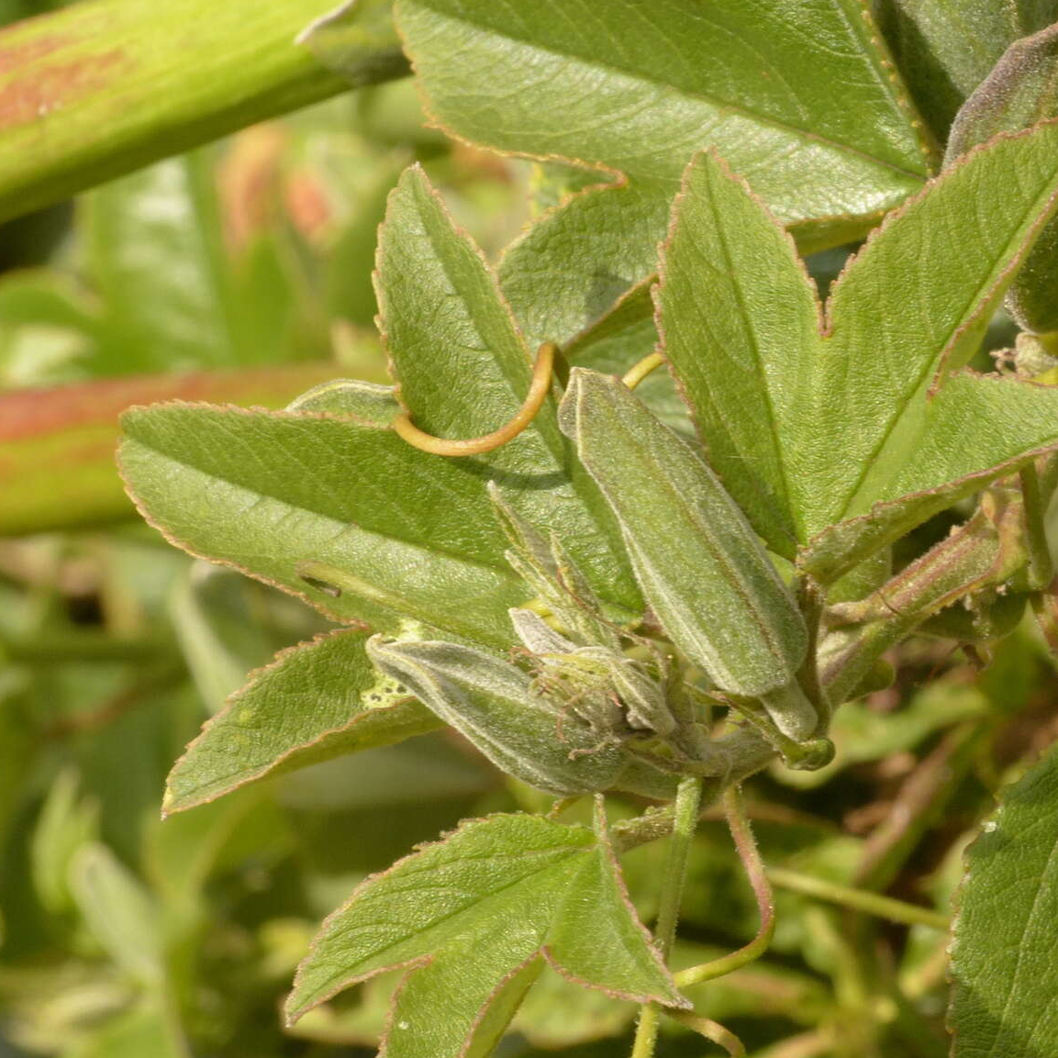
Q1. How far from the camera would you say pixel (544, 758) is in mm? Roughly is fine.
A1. 271mm

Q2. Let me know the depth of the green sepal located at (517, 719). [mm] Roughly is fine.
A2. 270mm

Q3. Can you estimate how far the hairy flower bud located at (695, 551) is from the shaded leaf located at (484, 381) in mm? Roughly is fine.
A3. 46mm

